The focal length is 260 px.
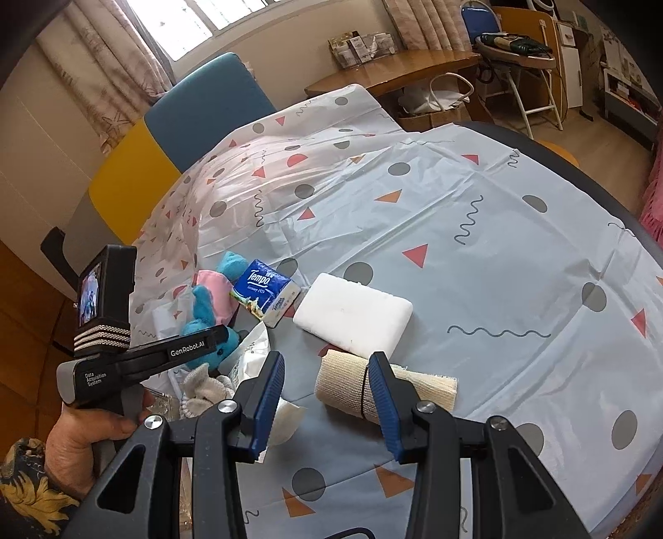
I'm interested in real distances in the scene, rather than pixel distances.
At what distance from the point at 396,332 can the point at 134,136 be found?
3.259 ft

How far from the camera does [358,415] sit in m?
0.169

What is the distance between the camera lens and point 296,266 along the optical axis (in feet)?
0.977

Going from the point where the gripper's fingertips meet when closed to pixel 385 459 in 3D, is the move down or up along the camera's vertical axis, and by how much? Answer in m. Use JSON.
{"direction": "down", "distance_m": 0.089}

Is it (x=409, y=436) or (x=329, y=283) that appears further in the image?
(x=329, y=283)

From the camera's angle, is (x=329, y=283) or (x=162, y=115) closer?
(x=329, y=283)

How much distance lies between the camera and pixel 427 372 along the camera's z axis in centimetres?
17.7

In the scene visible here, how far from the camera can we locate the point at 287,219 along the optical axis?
346 mm

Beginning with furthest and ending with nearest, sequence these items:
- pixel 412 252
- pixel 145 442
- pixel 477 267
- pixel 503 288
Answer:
pixel 412 252 > pixel 477 267 > pixel 503 288 > pixel 145 442

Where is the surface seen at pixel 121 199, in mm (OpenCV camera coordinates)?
(-755, -332, 670)

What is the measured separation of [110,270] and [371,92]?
673 mm

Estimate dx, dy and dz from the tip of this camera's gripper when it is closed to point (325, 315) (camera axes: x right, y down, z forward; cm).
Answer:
(-0.2, -1.4, 9.4)

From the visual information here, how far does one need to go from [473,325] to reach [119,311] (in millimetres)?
264

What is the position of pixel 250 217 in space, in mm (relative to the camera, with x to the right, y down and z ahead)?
(-111, -106, 352)

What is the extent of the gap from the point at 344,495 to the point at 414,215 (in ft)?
0.904

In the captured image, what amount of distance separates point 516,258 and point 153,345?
0.299 meters

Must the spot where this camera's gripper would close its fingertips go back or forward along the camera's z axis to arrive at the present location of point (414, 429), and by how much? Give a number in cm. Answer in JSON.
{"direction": "back", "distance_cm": 5.9}

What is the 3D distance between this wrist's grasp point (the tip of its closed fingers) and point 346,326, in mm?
81

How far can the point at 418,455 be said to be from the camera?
6.3cm

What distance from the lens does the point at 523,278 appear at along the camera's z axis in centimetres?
17.1

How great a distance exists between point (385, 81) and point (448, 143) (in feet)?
1.279

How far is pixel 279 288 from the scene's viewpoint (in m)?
0.256

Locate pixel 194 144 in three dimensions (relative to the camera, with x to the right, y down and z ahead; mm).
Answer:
(-428, -473, 655)

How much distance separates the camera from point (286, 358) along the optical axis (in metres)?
0.242

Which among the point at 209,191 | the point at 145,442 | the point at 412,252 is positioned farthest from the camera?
the point at 209,191

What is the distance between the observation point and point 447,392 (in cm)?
13.2

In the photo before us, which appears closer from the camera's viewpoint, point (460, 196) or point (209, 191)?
point (460, 196)
